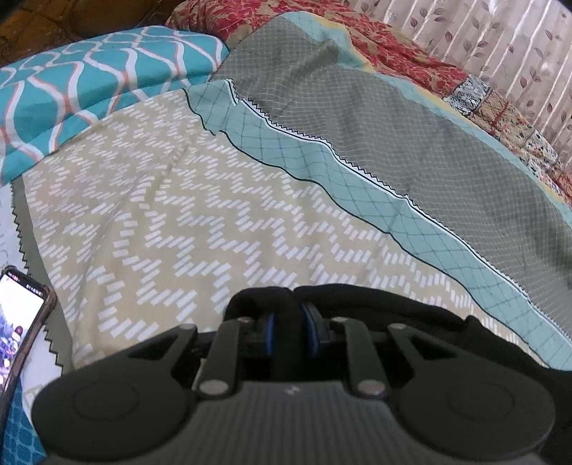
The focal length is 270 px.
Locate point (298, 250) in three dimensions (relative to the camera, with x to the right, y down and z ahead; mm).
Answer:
(4, 4, 211)

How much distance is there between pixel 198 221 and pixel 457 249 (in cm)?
27.7

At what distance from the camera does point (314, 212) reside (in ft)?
0.820

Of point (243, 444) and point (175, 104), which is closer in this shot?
point (243, 444)

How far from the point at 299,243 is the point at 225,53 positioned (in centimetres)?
43.8

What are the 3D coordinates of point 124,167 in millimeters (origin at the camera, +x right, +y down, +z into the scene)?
(-186, -86, 242)

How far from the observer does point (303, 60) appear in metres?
0.388

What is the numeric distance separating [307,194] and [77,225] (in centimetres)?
22.5

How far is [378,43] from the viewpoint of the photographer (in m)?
0.587

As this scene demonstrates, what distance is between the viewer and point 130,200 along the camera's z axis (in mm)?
194

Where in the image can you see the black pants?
[411, 311]

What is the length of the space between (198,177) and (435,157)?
0.346 meters

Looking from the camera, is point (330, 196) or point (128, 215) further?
point (330, 196)

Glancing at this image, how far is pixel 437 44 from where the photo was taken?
69.0 cm

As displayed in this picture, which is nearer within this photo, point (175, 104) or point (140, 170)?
point (140, 170)

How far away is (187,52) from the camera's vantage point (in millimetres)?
344

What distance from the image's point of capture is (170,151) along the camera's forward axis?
277 mm

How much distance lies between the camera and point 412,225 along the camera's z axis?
27.6 cm

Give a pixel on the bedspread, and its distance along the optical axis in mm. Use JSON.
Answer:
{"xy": [179, 222], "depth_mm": 207}
